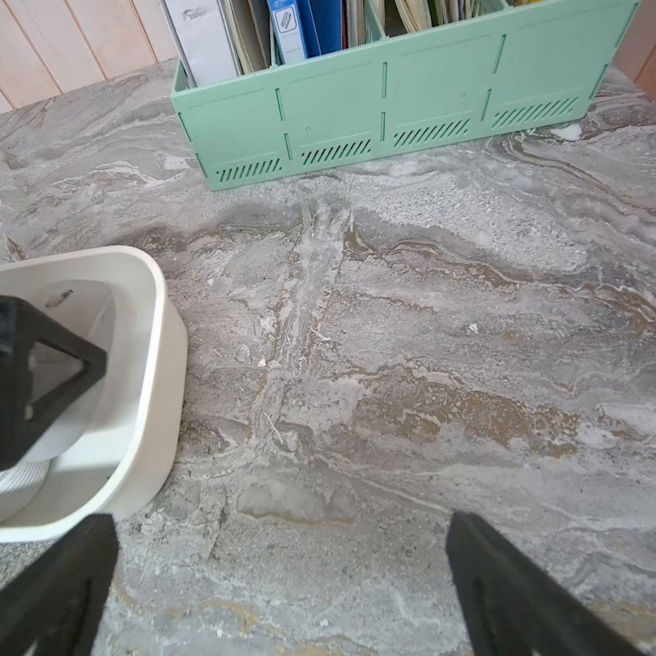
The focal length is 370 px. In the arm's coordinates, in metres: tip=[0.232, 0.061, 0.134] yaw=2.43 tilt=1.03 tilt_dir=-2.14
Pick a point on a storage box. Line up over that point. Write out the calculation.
Storage box: pixel (504, 71)
Going straight down, the gripper lands at: (339, 549)
Error right in the image ≈ 0.148 m
Error up in the image ≈ 0.288 m
Image right, in the arm's axes = (cos(yaw), sin(yaw)) = (cos(2.43), sin(2.43)) = (-0.757, 0.653)
Image up, in the arm's axes = (-sin(yaw), cos(yaw)) = (-0.653, -0.757)
Move = error right × image right + error up × image up = 0.148 × (-0.757, 0.653) + 0.288 × (-0.653, -0.757) = (-0.300, -0.121) m
New position = tip + move = (0.232, 0.061) + (-0.300, -0.121) = (-0.068, -0.060) m
Length of the move = √((-0.300)² + (-0.121)²) = 0.323 m
Lined up before moving (within 0.02 m)? 0.323 ≥ 0.02, so no
